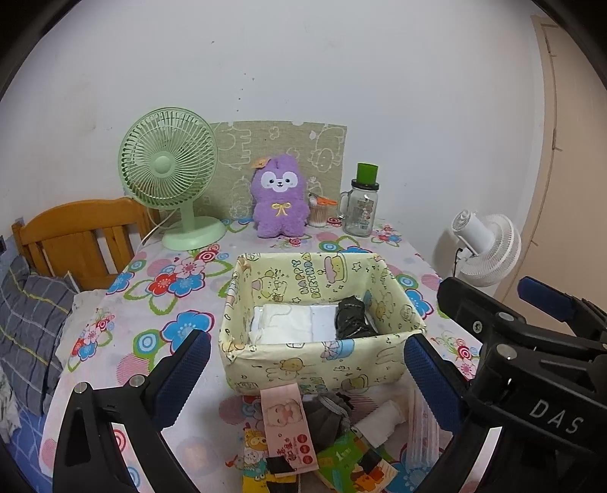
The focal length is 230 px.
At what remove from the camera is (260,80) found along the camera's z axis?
46.1cm

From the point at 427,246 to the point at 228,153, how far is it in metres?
0.78

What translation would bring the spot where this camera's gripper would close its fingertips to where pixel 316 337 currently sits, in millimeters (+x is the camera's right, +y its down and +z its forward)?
(14, 61, 168)

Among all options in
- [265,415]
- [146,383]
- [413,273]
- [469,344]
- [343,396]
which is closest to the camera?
[146,383]

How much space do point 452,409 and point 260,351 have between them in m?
0.15

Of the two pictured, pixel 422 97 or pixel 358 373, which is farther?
pixel 422 97

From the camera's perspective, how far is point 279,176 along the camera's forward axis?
54.6 centimetres

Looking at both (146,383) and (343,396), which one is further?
(343,396)

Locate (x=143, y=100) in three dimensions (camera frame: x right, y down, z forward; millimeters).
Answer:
(-457, -462, 409)

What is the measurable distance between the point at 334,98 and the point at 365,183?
0.874 feet

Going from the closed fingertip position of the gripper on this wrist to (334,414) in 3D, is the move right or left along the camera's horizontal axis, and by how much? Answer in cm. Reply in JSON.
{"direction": "right", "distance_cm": 2.7}

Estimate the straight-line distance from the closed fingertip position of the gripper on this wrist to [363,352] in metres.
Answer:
0.09

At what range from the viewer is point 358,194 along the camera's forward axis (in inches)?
21.52

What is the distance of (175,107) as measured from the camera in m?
0.30

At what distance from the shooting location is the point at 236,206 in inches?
25.40

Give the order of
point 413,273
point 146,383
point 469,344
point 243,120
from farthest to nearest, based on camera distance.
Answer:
point 243,120
point 413,273
point 469,344
point 146,383

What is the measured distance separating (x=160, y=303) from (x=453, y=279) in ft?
1.33

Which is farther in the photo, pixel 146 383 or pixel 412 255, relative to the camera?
pixel 412 255

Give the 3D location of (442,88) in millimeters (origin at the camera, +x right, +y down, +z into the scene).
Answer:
(448, -580, 502)

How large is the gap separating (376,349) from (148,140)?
487 millimetres

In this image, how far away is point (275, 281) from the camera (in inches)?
12.41

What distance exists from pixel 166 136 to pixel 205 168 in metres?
0.11

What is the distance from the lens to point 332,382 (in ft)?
0.71

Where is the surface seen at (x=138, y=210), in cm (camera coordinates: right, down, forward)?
(-48.9, -16.0, 54.2)

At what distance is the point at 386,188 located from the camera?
0.68 meters

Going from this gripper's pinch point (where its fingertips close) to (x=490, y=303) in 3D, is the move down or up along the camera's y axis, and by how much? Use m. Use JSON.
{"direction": "up", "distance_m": 0.019}

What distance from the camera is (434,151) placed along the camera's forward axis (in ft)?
2.06
